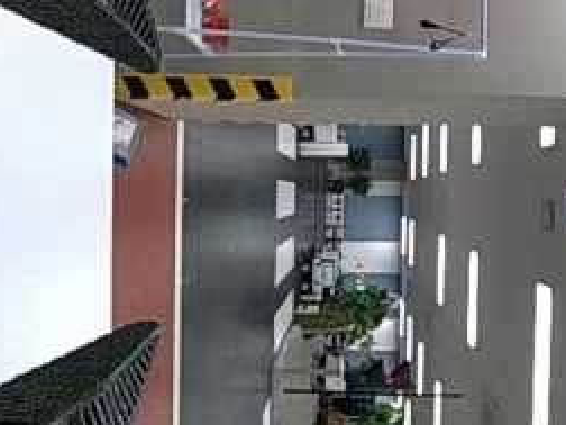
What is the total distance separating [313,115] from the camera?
254.5 centimetres

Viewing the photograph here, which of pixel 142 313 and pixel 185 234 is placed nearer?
pixel 142 313

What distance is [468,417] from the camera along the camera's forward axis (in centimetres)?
609.2

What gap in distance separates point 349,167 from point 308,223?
1741mm

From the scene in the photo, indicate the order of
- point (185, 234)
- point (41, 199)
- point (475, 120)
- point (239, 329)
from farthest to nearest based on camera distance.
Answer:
point (239, 329)
point (185, 234)
point (475, 120)
point (41, 199)

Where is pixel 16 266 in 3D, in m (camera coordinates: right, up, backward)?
(-0.218, -0.044, -0.439)

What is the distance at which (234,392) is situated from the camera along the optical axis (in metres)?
4.665

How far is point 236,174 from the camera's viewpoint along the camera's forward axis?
4555 mm

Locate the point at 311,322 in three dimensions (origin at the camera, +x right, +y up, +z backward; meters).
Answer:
(0.517, -1.927, -8.622)

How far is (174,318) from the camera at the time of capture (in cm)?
309.7

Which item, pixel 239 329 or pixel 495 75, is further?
pixel 239 329

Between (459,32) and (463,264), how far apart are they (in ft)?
18.167

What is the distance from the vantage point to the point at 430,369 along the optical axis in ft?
29.612

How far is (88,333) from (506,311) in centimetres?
502.6

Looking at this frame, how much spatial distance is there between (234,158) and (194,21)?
2.635 meters

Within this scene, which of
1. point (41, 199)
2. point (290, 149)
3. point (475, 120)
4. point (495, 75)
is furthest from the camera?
point (290, 149)

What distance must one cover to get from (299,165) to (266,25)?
268.40 inches

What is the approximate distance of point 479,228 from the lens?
595.1 cm

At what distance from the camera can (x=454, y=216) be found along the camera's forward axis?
24.210ft

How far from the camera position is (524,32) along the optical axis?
6.220ft

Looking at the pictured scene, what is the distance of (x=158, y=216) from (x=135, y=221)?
27.4cm

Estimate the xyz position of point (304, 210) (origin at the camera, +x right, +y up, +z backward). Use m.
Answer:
(0.449, 0.048, -9.680)

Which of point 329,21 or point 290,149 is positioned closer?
point 329,21
